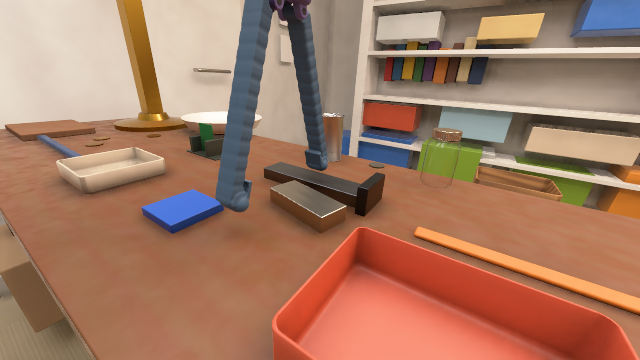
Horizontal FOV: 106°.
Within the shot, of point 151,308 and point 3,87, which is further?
point 3,87

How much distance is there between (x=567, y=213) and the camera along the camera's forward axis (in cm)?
47.6

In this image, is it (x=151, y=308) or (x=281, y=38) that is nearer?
(x=151, y=308)

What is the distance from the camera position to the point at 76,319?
229 millimetres

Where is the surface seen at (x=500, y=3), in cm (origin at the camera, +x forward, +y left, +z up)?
(178.7, -133.5, 130.6)

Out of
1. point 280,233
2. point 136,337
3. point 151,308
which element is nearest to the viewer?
point 136,337

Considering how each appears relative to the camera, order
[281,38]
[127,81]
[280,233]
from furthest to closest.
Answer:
1. [281,38]
2. [127,81]
3. [280,233]

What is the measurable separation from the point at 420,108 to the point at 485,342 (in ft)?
7.561

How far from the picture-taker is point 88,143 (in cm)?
74.9

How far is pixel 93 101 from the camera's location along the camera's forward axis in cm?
123.5

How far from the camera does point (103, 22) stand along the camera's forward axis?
1.195 meters

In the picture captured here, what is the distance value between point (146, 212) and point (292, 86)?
7.896 feet

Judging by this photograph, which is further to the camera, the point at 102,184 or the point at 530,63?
the point at 530,63

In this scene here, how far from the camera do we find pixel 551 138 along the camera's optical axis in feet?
5.568

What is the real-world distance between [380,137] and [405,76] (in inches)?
22.90

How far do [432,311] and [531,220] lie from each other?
13.30 inches

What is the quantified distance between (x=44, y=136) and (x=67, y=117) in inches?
22.98

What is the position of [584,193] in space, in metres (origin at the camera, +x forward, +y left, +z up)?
(1.690, -1.850, -0.094)

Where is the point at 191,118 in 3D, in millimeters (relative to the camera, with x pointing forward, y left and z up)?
(1013, 539, 258)

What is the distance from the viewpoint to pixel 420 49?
6.791 feet

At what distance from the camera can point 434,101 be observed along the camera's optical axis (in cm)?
196.8

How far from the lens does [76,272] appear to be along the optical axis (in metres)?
0.282

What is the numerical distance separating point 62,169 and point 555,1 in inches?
107.62
